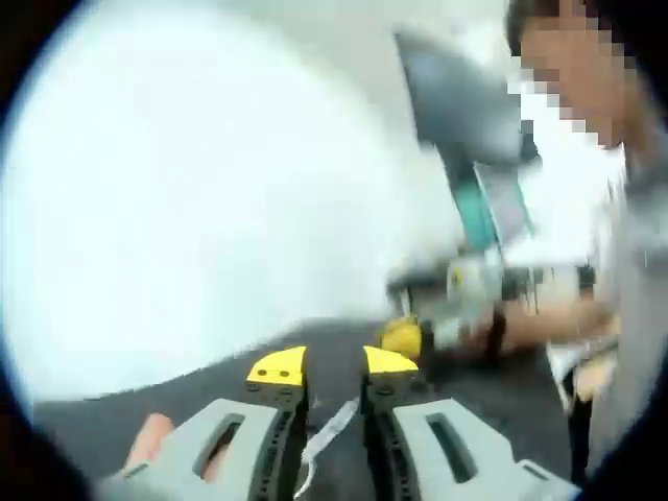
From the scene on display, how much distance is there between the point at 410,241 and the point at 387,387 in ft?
5.87

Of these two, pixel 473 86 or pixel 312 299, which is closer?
pixel 473 86

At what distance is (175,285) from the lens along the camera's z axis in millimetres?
438

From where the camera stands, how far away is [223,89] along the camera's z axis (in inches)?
23.52

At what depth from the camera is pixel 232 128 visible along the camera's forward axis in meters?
0.63

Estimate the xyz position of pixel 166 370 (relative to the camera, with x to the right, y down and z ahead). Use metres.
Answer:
(-0.422, 0.290, 0.357)

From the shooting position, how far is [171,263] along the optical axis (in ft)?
1.44

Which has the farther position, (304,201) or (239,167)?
(304,201)

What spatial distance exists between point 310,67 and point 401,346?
1645mm

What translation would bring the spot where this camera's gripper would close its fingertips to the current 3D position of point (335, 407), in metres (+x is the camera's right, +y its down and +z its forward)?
(-0.002, 0.190, 0.155)

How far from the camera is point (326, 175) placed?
1025 mm

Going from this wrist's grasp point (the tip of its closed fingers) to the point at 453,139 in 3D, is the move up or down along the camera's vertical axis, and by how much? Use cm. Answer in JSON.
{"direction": "up", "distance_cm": 36.1}

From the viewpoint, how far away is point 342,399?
30.1 centimetres

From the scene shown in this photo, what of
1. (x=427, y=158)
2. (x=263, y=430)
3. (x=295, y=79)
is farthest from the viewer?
(x=427, y=158)

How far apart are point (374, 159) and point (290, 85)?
0.80 m

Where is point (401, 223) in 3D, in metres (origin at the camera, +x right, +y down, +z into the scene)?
(0.481, -0.212, 1.647)

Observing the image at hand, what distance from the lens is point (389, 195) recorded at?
1573 millimetres

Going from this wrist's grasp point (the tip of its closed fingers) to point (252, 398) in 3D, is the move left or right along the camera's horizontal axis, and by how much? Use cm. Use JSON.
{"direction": "left", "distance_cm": 2.8}

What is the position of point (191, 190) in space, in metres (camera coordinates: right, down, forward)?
(-0.414, -0.172, 0.505)

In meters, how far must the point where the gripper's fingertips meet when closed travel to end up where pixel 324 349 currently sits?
0.50

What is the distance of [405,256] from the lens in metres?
1.61

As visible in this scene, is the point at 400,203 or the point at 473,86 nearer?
the point at 473,86

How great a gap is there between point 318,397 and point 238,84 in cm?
108.0

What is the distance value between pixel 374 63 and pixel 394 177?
1.02m

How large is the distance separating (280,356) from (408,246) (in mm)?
1702

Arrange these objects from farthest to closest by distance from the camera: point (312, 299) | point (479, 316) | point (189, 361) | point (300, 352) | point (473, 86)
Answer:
point (312, 299) > point (473, 86) > point (189, 361) > point (479, 316) > point (300, 352)

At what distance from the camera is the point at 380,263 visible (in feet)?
4.18
